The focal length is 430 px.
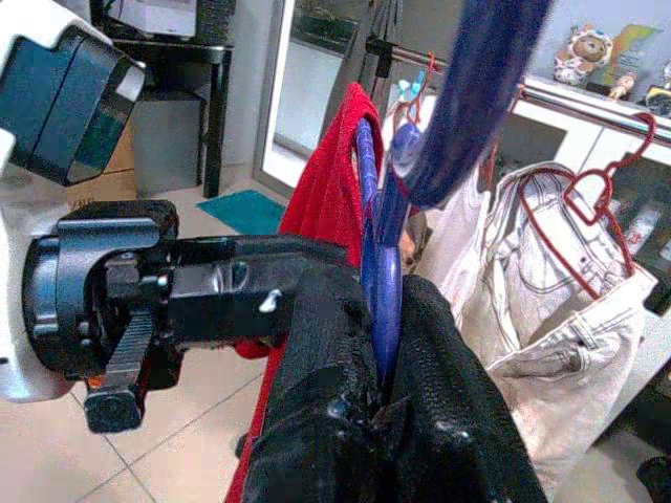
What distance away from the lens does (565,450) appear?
51.7 cm

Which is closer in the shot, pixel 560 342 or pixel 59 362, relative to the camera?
pixel 59 362

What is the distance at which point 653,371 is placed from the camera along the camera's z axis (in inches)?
36.04

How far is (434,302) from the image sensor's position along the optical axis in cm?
7.9

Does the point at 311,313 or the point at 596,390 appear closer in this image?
the point at 311,313

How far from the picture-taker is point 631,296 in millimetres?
448

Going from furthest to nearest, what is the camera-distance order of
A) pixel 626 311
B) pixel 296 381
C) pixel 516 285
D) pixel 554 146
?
1. pixel 554 146
2. pixel 516 285
3. pixel 626 311
4. pixel 296 381

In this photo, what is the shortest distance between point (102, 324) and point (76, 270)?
17 mm

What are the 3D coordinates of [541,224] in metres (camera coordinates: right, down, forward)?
(0.285, -0.031, 0.588)

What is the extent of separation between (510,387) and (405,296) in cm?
58.8

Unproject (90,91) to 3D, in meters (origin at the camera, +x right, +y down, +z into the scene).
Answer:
(-0.064, -0.040, 0.109)

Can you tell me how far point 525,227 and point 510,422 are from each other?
2.006 feet

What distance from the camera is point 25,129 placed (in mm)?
105

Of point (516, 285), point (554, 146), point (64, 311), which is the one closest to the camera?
point (64, 311)

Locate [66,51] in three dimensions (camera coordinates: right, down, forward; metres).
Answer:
(-0.066, -0.048, 0.103)

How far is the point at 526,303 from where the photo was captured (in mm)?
597

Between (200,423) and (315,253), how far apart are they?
0.959 meters

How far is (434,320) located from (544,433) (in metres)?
0.577

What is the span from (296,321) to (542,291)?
57.7 centimetres

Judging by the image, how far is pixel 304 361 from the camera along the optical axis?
2.52 inches

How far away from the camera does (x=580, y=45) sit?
3.356 feet

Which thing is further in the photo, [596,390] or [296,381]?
[596,390]

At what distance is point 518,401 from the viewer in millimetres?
591
